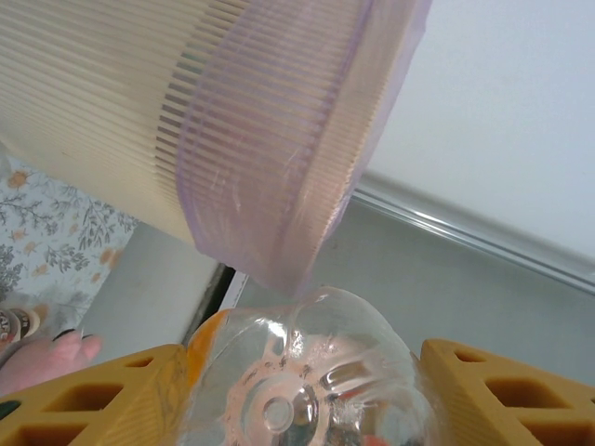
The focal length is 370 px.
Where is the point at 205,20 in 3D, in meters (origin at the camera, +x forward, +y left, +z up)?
(0.188, 0.045, 0.105)

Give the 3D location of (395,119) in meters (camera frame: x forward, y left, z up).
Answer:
(0.633, -0.177, 0.180)

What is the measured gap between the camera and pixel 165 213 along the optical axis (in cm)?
25.2

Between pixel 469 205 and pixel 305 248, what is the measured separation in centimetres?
70.3

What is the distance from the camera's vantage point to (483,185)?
0.711m

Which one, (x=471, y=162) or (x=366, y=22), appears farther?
(x=471, y=162)

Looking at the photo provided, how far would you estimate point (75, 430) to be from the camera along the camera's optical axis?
0.058 metres

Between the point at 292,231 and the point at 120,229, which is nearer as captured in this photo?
the point at 292,231

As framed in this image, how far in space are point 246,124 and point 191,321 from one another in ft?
2.108

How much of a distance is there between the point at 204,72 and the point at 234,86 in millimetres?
18

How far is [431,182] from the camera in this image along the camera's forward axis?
2.505 feet

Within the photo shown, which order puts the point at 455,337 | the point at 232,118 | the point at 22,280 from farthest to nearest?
1. the point at 455,337
2. the point at 22,280
3. the point at 232,118

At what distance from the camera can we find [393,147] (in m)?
0.701

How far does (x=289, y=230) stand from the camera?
0.194 metres

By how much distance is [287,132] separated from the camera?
6.87 inches

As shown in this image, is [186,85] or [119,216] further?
[119,216]

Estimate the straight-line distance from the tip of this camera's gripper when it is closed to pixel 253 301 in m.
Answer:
0.672

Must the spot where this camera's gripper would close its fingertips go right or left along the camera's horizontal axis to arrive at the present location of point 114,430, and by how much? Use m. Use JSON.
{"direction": "left", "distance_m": 0.031}

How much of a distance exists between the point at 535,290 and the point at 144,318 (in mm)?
847

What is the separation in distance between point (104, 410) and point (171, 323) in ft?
2.395

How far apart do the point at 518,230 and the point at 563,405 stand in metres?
0.887

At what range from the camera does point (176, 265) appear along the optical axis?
78.1 cm

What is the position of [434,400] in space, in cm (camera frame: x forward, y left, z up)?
(7.9, -3.1, -3.9)

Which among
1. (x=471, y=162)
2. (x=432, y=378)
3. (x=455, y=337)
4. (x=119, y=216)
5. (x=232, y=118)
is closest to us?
(x=432, y=378)

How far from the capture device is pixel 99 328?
0.724 meters

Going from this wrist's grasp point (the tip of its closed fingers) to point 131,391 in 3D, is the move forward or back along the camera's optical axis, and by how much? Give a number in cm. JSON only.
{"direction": "back", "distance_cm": 2.6}

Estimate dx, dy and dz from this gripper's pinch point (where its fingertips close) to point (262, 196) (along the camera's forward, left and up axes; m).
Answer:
(0.096, 0.018, 0.049)
